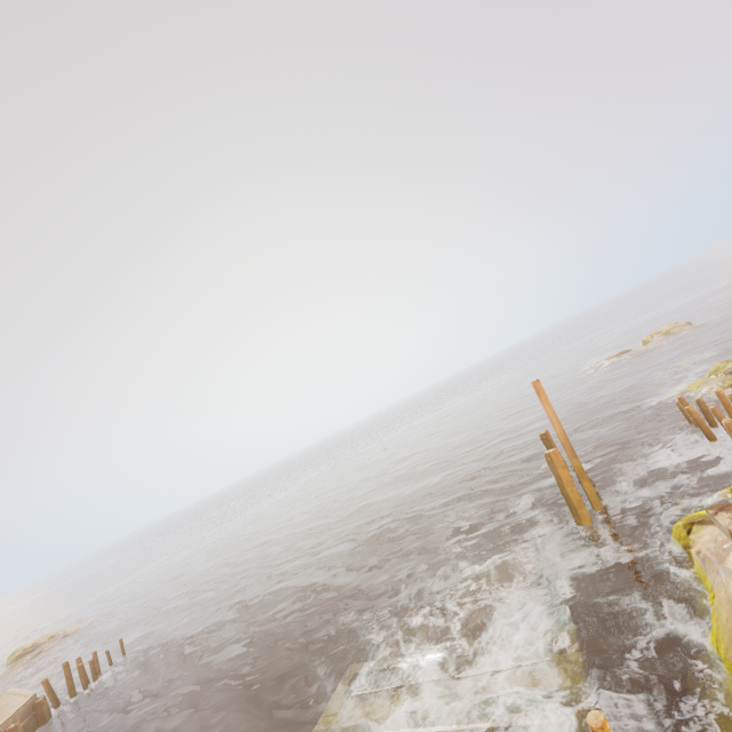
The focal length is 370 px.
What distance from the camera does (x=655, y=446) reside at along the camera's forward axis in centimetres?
1816

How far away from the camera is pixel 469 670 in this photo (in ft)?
30.6

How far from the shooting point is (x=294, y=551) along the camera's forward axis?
3114 cm

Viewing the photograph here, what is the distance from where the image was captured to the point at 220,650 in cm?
1938

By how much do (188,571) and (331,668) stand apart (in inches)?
1635

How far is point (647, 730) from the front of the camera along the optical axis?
6977mm

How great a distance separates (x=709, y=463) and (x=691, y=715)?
36.3 feet

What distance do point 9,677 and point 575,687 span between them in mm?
49396

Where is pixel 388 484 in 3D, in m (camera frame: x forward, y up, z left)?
(39.38, -12.74, -2.40)

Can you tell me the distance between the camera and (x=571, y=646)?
8.51m

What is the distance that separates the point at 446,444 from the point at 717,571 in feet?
127

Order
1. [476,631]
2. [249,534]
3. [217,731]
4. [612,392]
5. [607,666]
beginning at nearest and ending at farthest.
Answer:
[607,666] < [476,631] < [217,731] < [612,392] < [249,534]

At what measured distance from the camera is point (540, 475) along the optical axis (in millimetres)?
21672

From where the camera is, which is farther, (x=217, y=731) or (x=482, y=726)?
(x=217, y=731)

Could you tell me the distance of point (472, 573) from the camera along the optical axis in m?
14.1

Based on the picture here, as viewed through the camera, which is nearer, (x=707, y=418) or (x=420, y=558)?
(x=707, y=418)

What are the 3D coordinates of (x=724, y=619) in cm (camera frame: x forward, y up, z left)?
(678, -469, -664)

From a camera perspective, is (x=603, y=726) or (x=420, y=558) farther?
(x=420, y=558)

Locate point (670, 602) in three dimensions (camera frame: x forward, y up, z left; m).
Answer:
(9.39, -6.06, -7.82)

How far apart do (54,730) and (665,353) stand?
169ft

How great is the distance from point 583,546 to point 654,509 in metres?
2.95

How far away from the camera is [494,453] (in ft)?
102

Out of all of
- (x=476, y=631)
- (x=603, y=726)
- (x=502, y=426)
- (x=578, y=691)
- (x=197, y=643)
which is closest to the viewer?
(x=603, y=726)
